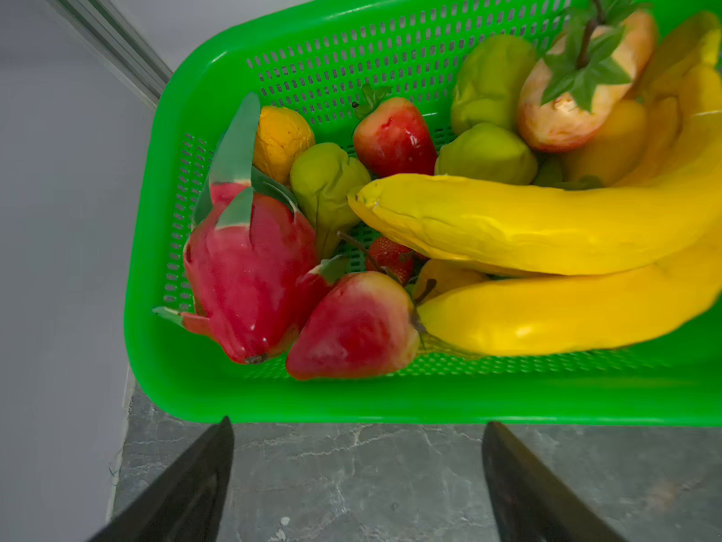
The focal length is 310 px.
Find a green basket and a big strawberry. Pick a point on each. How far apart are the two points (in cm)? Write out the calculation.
Green basket: at (303, 55), depth ~ 24.3 cm
Big strawberry: at (394, 144), depth ~ 23.8 cm
Difference across the image ~ 9.8 cm
Depth difference = 24.3 - 23.8 = 0.5 cm
Distance = sqrt(difference across the image**2 + depth difference**2) = sqrt(9.8**2 + 0.5**2) = 9.8 cm
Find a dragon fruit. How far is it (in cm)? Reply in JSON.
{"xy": [257, 277], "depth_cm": 18.1}
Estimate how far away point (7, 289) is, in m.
0.238
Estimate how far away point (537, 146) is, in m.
0.187
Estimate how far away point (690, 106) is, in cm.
15.1
